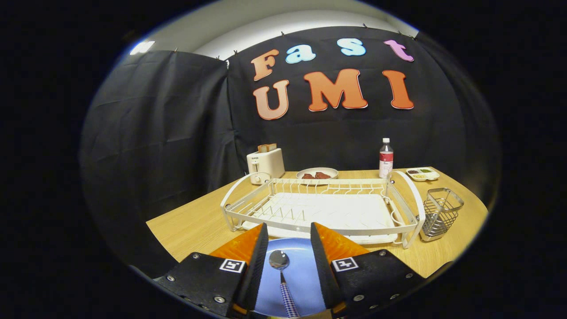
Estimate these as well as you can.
What's the camera's distance to the white toaster located at x=265, y=164?
~25.8 inches
i need the depth for pixel x=235, y=247
~3.6 inches
Is it the plastic bottle located at x=386, y=159 or the blue plate located at x=303, y=271 that's closer to the camera?
The blue plate
